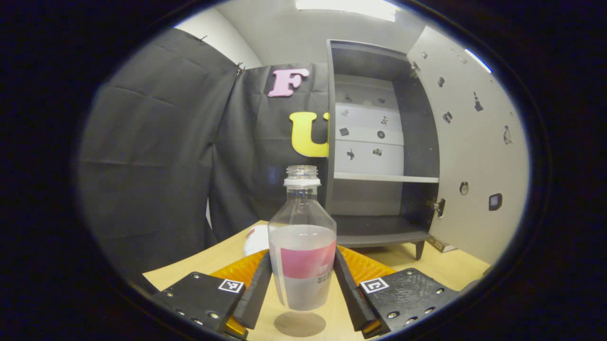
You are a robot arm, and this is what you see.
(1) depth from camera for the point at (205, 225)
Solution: 84.9 centimetres
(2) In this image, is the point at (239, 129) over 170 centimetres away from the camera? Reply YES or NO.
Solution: NO
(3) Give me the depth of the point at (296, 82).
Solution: 96.9 centimetres
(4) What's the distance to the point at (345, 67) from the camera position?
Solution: 59.3 centimetres
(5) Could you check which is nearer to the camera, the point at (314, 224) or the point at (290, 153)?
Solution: The point at (314, 224)
